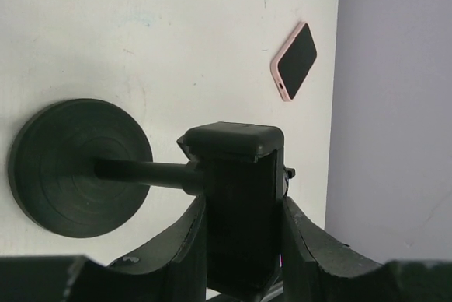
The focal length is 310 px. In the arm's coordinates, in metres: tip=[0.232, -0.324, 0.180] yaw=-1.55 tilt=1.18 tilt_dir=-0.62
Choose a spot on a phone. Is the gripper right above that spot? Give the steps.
Phone: at (292, 63)
Where the gripper would land: (87, 183)
Gap right in the image ≈ 0.341 m
Gap up in the image ≈ 0.172 m
Image right, in the arm's axes = (cos(yaw), sin(yaw)) = (cos(-1.55), sin(-1.55)) = (0.021, -1.000)
Image up, in the arm's axes = (-sin(yaw), cos(yaw)) = (1.000, 0.021)
Move = gap right × image right + gap up × image up = 0.341 × (0.021, -1.000) + 0.172 × (1.000, 0.021) = (0.179, -0.337) m
New position = tip + move = (0.232, -0.324) + (0.179, -0.337) = (0.411, -0.661) m
Distance to move = √(0.179² + (-0.337)²) = 0.382 m
Lined up (within 0.02 m)? 0.382 ≥ 0.02, so no
